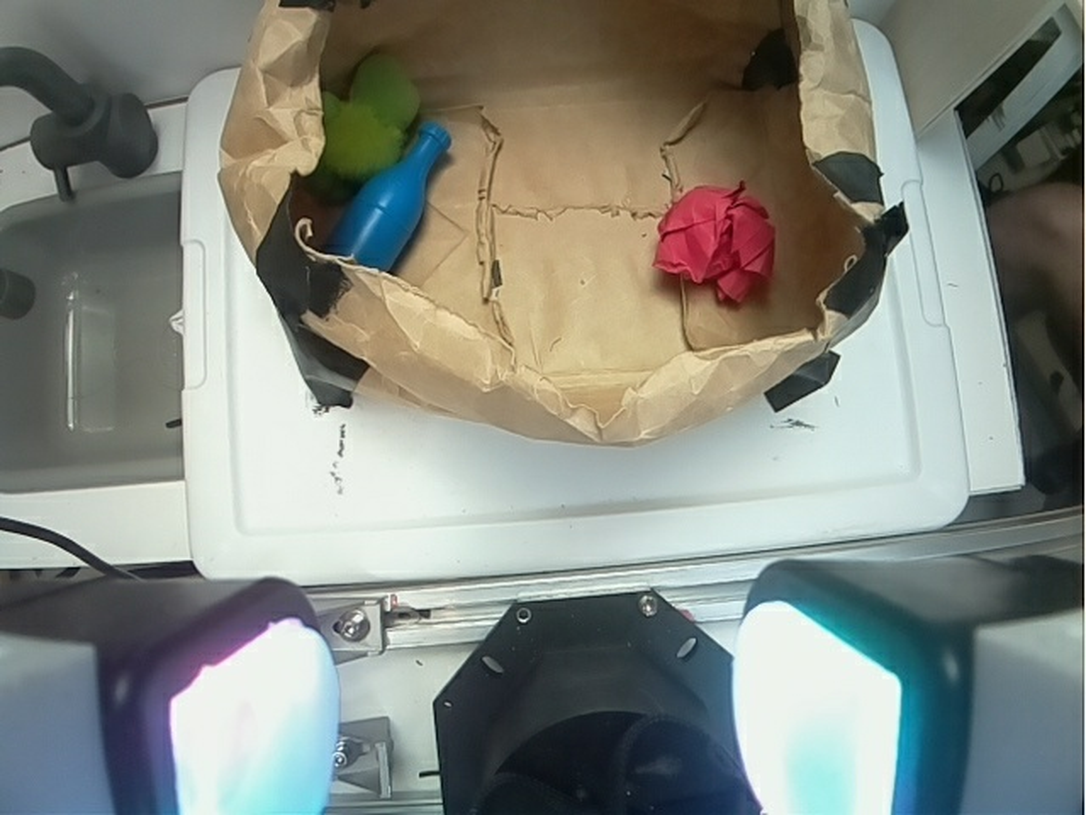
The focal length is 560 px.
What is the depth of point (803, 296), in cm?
27.5
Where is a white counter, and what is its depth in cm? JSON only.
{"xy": [562, 493], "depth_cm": 28.7}
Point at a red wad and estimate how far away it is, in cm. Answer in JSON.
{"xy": [716, 238], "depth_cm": 24.8}
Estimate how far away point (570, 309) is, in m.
0.29
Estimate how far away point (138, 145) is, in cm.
31.0
